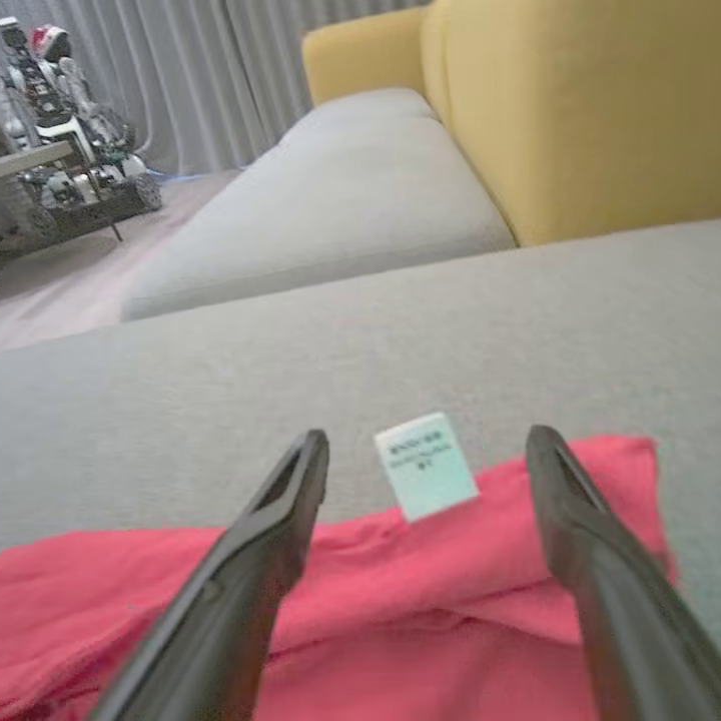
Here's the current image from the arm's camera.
I'm curious how wide the small white printed care label is. roughly 2.5 cm
Which is nearer to the camera, would you say: the small white printed care label or the yellow backrest located at <625, 106>? the small white printed care label
